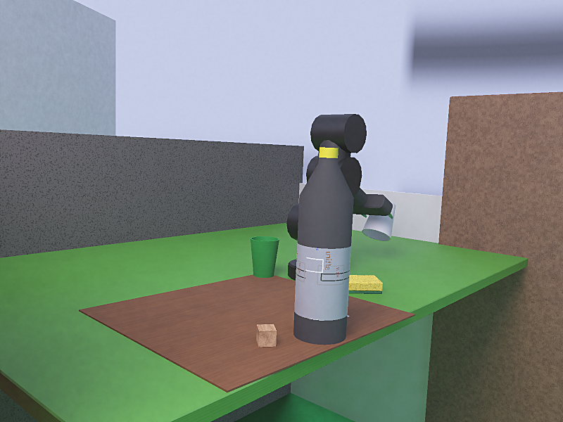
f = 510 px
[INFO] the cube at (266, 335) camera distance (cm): 78.1
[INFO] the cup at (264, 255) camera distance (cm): 119.7
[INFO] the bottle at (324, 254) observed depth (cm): 78.5
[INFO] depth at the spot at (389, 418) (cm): 199.6
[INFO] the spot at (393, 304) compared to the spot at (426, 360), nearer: spot at (393, 304)
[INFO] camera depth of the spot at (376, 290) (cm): 111.7
